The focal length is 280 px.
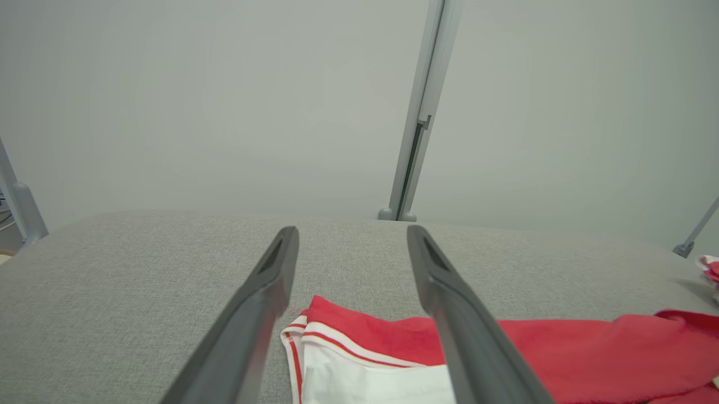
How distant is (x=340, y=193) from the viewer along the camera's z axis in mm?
756

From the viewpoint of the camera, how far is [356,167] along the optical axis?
0.727 meters

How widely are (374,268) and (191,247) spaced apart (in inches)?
8.63

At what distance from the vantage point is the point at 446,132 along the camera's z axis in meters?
0.690

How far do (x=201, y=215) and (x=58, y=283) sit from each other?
0.176 metres

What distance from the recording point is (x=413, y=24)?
0.590 m

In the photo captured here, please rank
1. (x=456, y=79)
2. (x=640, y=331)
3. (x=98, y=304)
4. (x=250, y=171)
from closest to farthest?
1. (x=98, y=304)
2. (x=640, y=331)
3. (x=456, y=79)
4. (x=250, y=171)

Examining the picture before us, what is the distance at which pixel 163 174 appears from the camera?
0.683 metres

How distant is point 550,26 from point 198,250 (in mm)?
822

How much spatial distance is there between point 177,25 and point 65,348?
2.059ft

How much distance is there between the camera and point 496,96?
659 millimetres

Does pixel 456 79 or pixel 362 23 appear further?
pixel 456 79

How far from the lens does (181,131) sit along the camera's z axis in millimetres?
642

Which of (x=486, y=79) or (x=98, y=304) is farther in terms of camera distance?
(x=486, y=79)

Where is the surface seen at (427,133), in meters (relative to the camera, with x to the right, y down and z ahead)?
(0.168, -0.202, 0.691)

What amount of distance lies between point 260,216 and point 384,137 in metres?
0.403

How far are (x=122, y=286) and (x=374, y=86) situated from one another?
59.4cm

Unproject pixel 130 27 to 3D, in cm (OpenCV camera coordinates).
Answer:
(-48.0, -38.7, 53.7)

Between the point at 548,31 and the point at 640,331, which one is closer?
the point at 640,331

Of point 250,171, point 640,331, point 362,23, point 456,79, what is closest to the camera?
point 640,331

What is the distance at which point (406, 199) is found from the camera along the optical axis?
773 mm

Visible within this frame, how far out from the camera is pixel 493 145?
0.714 metres

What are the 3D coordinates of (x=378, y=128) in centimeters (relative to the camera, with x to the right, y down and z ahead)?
(4.3, -21.3, 68.6)
